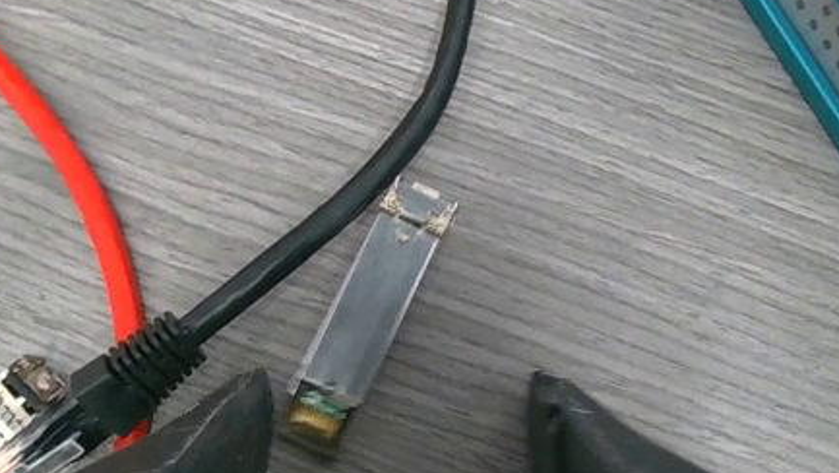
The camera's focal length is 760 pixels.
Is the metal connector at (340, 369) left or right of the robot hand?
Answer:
Left!
